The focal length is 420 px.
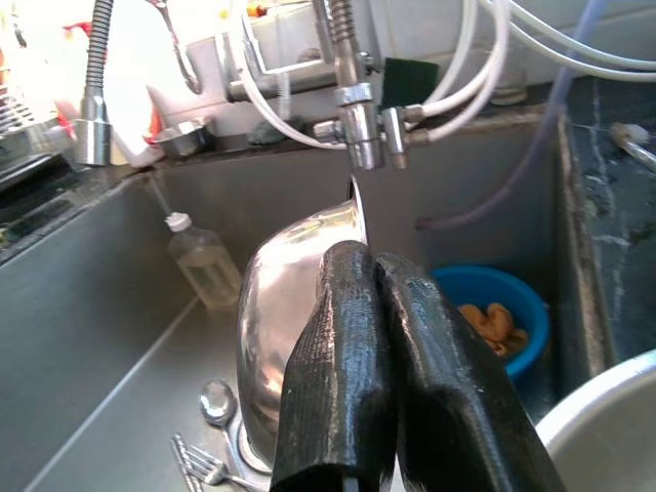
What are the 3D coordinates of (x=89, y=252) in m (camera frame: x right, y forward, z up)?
(-0.304, 0.517, -0.017)

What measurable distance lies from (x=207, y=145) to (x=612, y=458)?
552 mm

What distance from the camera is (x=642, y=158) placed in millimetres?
235

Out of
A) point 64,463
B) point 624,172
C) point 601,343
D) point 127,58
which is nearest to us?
point 601,343

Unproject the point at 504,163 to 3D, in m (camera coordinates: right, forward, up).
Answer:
(0.167, 0.382, 0.072)

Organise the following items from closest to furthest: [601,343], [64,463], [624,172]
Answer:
[601,343]
[624,172]
[64,463]

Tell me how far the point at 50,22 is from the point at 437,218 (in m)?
0.64

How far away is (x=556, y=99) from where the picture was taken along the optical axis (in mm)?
335

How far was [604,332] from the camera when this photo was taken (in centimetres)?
15.7

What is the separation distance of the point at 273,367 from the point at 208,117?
535mm

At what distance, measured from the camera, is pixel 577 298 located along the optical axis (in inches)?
7.23

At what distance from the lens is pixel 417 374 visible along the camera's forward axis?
6.0cm

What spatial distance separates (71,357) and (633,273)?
562mm

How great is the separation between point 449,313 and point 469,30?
383 millimetres

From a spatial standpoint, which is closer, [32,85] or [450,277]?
[450,277]

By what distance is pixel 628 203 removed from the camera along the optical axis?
0.691ft

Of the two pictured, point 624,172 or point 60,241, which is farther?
point 60,241

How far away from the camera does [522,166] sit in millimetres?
372

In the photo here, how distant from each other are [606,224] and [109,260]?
54.8 centimetres

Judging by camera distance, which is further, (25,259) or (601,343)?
(25,259)

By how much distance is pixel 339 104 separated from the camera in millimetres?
255

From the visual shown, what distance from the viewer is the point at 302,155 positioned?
47.3 cm

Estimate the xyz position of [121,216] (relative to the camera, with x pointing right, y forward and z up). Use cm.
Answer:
(-28.3, 55.7, 3.1)
